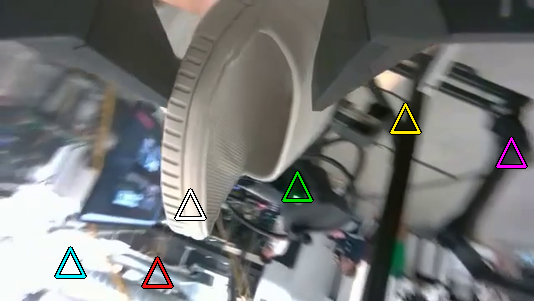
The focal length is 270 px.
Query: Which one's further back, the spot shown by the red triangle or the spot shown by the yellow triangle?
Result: The spot shown by the red triangle
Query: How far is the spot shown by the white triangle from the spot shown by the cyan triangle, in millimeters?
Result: Approx. 5366 millimetres
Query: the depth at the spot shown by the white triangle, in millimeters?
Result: Approx. 107 millimetres
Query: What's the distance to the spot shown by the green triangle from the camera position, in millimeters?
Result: Approx. 313 millimetres
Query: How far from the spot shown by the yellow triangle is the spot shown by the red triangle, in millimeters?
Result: Approx. 5160 millimetres
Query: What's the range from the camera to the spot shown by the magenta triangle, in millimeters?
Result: Approx. 601 millimetres
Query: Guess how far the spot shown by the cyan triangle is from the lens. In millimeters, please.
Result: Approx. 4154 millimetres
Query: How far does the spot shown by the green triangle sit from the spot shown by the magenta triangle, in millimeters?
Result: Approx. 590 millimetres
